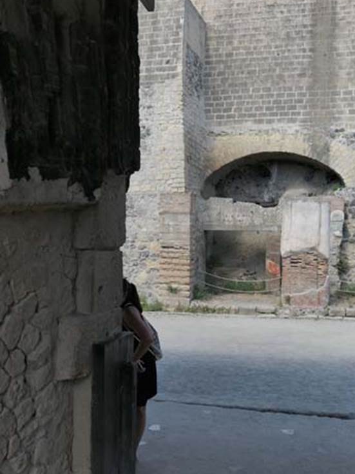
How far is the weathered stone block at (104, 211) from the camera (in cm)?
273.0
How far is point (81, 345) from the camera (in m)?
2.537
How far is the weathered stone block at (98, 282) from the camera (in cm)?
269.5
